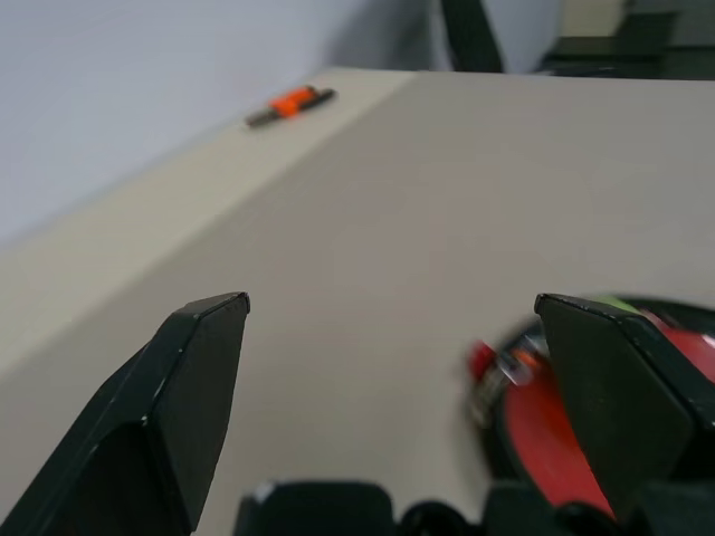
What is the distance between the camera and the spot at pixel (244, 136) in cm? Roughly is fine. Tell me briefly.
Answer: 66 cm, roughly.
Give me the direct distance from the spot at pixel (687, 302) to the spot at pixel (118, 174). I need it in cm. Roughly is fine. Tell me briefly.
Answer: Close to 60 cm.
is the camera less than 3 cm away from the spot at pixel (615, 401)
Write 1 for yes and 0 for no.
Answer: 0
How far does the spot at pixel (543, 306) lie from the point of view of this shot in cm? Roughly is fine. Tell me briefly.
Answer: It's roughly 10 cm from the lens.
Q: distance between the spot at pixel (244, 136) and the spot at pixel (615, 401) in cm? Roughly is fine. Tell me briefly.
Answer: Estimated: 67 cm.
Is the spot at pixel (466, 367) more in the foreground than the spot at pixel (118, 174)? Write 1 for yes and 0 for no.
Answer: 1
